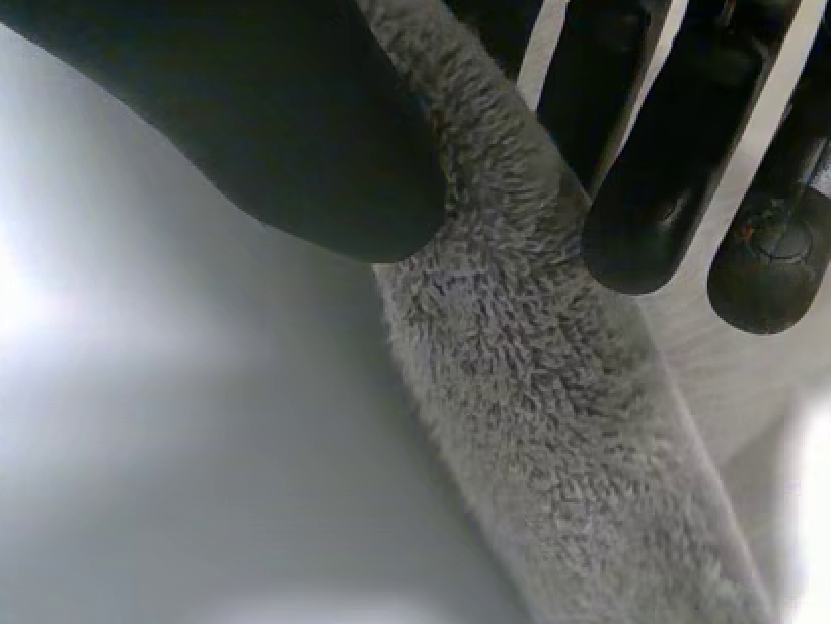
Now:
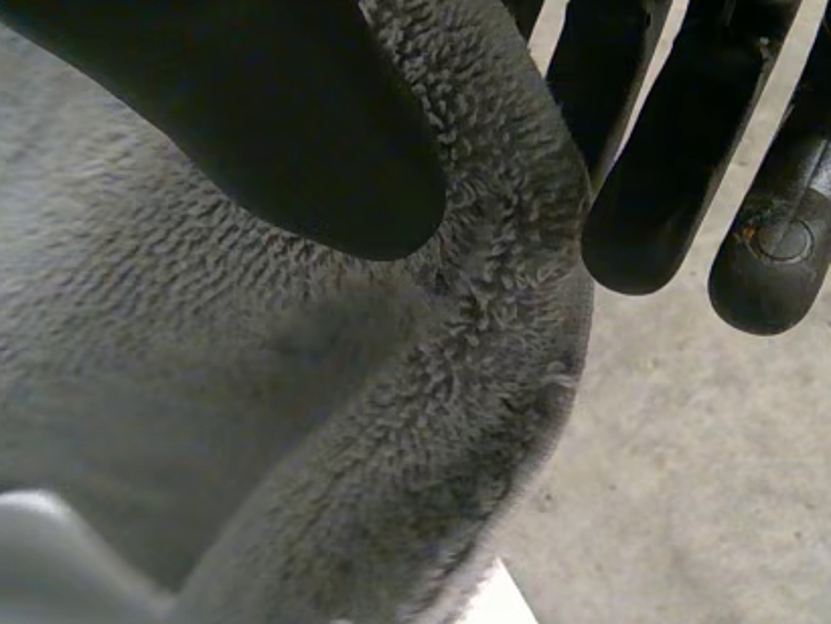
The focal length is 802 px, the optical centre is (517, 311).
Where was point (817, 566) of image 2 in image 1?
out of view
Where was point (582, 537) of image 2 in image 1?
out of view
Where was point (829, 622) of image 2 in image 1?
out of view
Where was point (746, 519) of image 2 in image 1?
out of view
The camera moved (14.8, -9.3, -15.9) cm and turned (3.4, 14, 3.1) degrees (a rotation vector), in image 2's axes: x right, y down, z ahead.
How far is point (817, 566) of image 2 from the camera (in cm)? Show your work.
In image 1: out of view, so can't triangulate
Estimated depth ≈ 68.7 cm
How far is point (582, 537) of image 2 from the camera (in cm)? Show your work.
In image 1: out of view, so can't triangulate
Estimated depth ≈ 77.2 cm
